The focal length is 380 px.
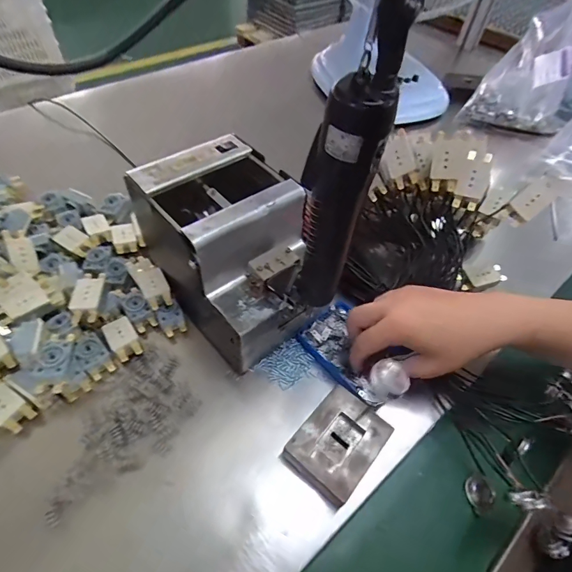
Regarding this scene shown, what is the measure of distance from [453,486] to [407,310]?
7.05 inches

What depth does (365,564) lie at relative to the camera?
1.223 ft

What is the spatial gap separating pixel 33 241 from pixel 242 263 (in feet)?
0.92

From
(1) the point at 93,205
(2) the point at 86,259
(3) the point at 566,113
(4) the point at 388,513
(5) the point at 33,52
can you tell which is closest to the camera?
(4) the point at 388,513

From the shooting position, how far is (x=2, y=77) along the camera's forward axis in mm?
1812

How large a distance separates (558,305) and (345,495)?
0.895 feet

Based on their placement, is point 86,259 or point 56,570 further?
point 86,259

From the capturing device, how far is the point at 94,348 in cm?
38.1

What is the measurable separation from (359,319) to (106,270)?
11.59 inches

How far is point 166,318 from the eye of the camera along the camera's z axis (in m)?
0.41

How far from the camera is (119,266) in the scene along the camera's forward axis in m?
0.45

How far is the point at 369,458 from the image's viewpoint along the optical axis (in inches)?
12.65

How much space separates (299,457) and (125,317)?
0.23 m

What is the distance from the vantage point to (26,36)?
181.5 centimetres

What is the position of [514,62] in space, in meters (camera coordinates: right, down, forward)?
(0.482, -0.470, 0.801)

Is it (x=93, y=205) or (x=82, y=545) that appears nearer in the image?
(x=82, y=545)

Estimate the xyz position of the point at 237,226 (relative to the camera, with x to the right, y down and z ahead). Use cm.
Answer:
(-4.2, -5.1, 33.0)

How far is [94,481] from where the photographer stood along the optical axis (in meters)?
0.32

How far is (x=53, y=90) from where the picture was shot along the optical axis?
6.138ft

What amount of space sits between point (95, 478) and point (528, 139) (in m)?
0.94

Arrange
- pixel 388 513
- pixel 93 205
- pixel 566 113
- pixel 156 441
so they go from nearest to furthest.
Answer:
pixel 156 441 < pixel 388 513 < pixel 93 205 < pixel 566 113

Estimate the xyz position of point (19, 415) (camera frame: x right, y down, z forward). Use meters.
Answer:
(-0.239, 0.116, 0.342)

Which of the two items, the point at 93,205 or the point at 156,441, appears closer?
the point at 156,441
